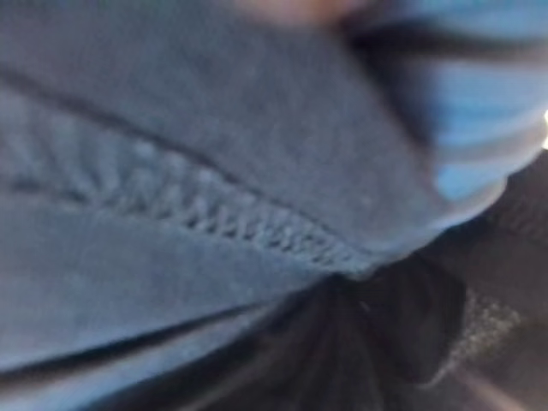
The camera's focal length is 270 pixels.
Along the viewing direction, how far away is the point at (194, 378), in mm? ~68 millimeters
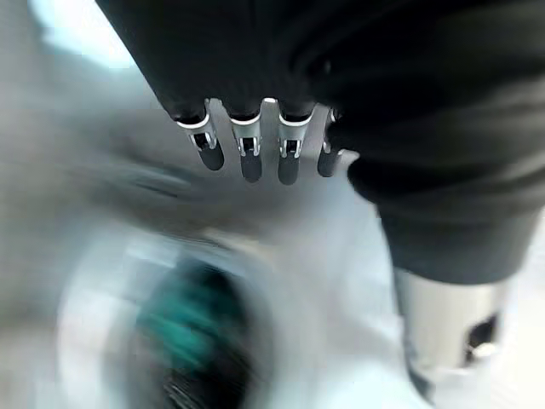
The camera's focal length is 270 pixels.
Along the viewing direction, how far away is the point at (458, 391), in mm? ~181 millimeters
